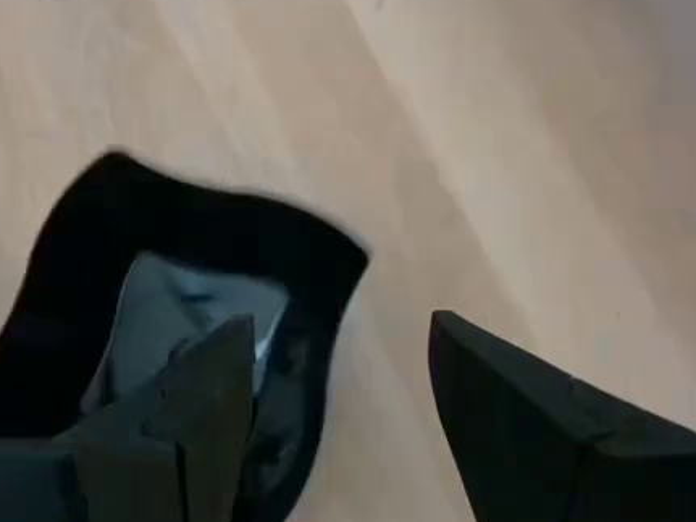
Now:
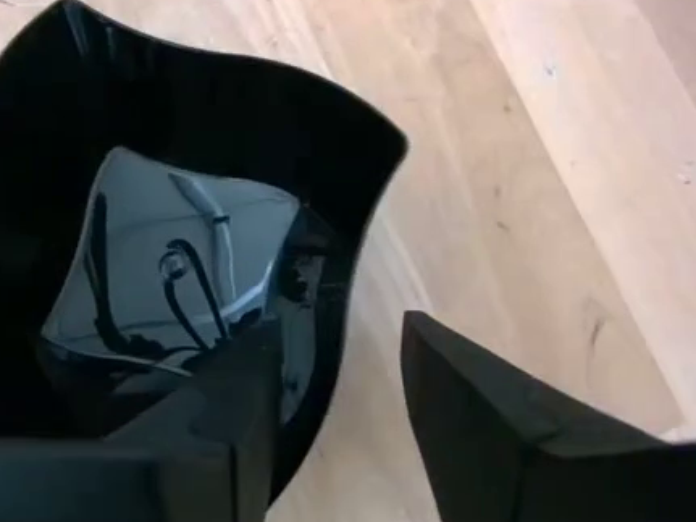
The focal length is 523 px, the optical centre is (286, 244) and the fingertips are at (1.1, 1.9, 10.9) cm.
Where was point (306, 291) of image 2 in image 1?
[296, 368]
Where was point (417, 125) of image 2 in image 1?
[381, 234]
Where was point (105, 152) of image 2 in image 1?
[135, 254]
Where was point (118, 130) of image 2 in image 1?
[147, 239]
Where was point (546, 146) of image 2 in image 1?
[487, 253]
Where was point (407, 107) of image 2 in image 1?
[373, 219]
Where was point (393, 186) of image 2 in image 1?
[359, 288]
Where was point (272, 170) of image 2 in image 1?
[266, 270]
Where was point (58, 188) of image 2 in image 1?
[100, 286]
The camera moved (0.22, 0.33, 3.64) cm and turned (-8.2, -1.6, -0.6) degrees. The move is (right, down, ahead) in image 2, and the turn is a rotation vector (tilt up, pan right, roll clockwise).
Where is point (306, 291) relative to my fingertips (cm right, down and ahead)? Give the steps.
Match in image 1: (296, 368)
Lens distortion: small
Without the rotation = (296, 368) rotated by (8.2, 1.6, 0.6) degrees = (309, 291)
Parallax in x = 309 - 306 = 3 px, too small to triangulate
Depth ≈ 12.9 cm
Right of the camera = (x - centre x) * depth / focal length = (306 - 286) * 12.9 / 523 = 0.5 cm
Down from the camera = (y - centre y) * depth / focal length = (291 - 244) * 12.9 / 523 = 1.2 cm
From the fingertips = (right, down, depth) - fingertips = (0.5, 1.2, 12.9) - (1.1, 1.9, 10.9) = (-0.6, -0.7, 2.0) cm
Would the fingertips close on that exact spot? no
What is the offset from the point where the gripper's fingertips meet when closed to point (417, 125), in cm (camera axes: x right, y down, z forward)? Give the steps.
Match in image 1: (381, 234)
Lens distortion: small
Without the rotation = (381, 234) rotated by (8.2, 1.6, 0.6) degrees = (398, 159)
Parallax in y = 159 - 125 = 34 px
Pixels from centre = 159 - 244 = -85 px
Depth = (focal length * move down - pixels from centre * move ahead) / parallax = (523 * 0.33 - (-85) * 3.64) / 34 = (172.59 - (-309.4)) / 34 = 481.99 / 34 = 14.2 cm
Right of the camera = (x - centre x) * depth / focal length = (417 - 286) * 14.2 / 523 = 3.6 cm
Down from the camera = (y - centre y) * depth / focal length = (125 - 244) * 14.2 / 523 = -3.2 cm
From the fingertips = (right, down, depth) - fingertips = (3.6, -3.2, 14.2) - (1.1, 1.9, 10.9) = (2.5, -5.1, 3.3) cm
Would the fingertips close on that exact spot? no
